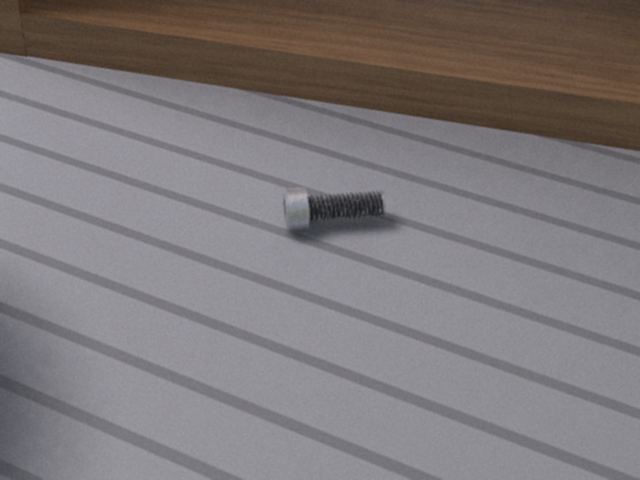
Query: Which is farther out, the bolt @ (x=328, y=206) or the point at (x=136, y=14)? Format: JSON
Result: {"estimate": "point at (x=136, y=14)"}
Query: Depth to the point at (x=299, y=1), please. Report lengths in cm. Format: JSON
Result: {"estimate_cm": 42.5}
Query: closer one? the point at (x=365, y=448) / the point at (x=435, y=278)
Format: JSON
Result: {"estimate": "point at (x=365, y=448)"}
